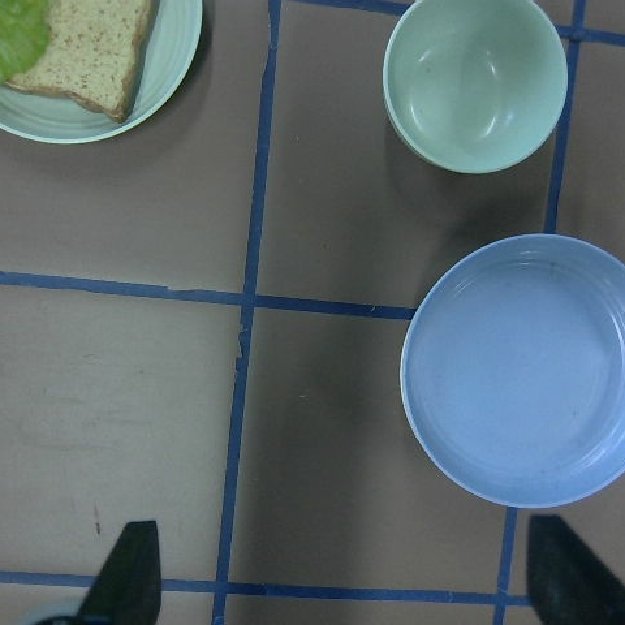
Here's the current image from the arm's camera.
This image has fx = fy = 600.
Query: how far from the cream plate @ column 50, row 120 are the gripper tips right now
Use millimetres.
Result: 407
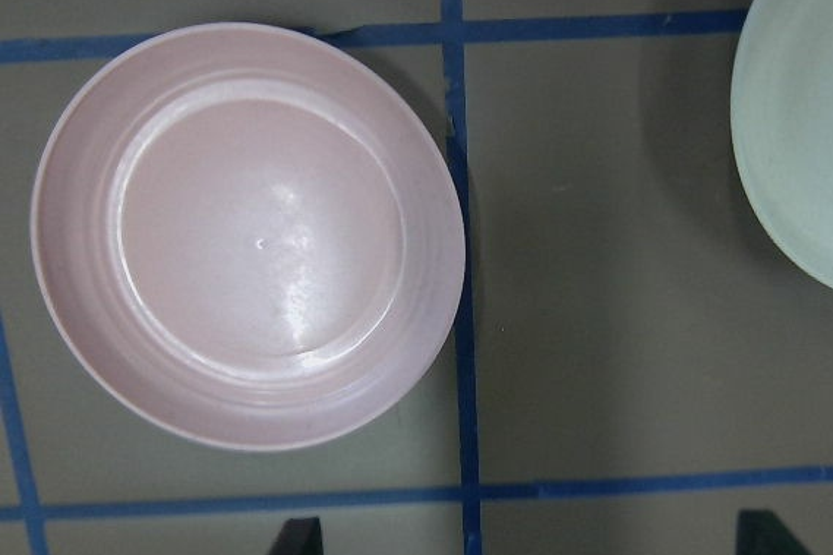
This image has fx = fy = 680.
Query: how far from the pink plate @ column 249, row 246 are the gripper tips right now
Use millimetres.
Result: 235
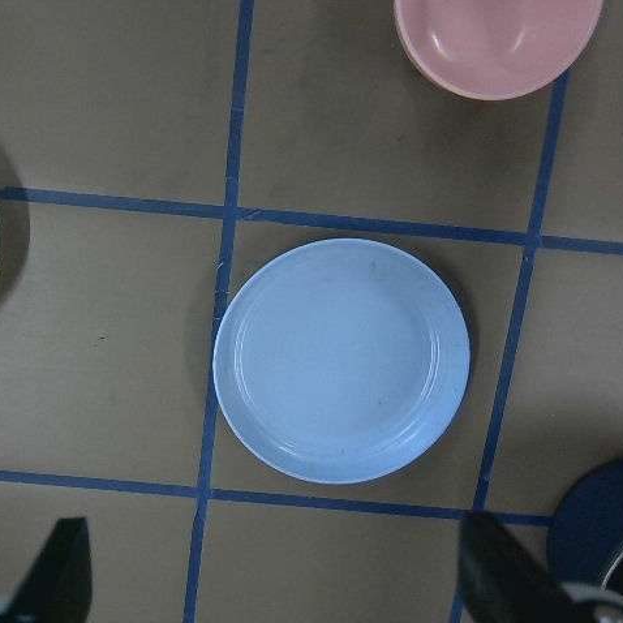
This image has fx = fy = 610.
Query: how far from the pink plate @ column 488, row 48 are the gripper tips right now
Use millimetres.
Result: 412
